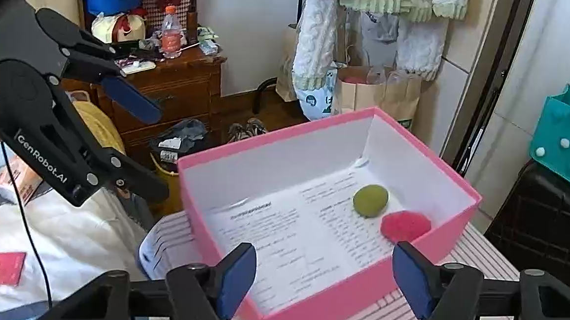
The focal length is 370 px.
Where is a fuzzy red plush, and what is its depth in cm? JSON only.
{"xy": [405, 224], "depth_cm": 45.4}
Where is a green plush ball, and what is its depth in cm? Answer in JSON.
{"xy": [371, 201], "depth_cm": 48.5}
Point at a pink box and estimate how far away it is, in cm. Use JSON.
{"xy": [457, 221], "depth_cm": 38.5}
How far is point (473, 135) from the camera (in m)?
1.220
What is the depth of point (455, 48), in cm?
126.8
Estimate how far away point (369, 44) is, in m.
1.581
